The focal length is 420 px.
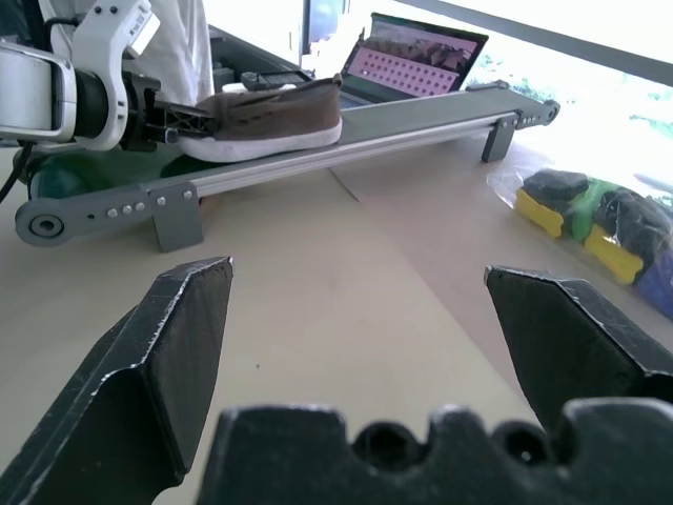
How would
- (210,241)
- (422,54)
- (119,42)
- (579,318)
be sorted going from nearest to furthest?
1. (579,318)
2. (119,42)
3. (210,241)
4. (422,54)

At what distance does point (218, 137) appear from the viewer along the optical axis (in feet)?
1.19

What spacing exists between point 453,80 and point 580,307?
2.938 feet

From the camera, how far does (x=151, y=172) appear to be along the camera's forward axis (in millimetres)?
356

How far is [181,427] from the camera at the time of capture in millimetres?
65

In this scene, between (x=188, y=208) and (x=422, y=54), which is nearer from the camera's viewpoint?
(x=188, y=208)

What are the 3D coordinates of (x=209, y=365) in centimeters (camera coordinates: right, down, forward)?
(-2.5, 2.3, 8.3)

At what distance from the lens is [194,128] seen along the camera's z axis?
1.157ft

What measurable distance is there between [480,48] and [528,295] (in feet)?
2.78

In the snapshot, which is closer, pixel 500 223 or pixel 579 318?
pixel 579 318

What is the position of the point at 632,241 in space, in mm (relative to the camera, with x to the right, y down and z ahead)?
(272, -9, 377)

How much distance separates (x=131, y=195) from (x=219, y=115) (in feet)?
0.33

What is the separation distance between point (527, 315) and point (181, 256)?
0.35 meters

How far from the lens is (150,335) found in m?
0.06

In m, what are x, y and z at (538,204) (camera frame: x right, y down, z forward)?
(0.228, -0.051, 0.460)

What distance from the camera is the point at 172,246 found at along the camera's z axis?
1.249 feet

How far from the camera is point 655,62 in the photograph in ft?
1.88

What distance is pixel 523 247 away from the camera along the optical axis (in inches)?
17.46

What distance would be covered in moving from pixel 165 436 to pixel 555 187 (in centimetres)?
47.7

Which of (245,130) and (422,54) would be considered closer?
(245,130)

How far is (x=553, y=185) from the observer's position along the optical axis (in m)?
0.45

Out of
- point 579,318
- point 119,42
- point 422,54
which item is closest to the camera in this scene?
point 579,318

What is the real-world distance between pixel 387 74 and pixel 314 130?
67.8 cm
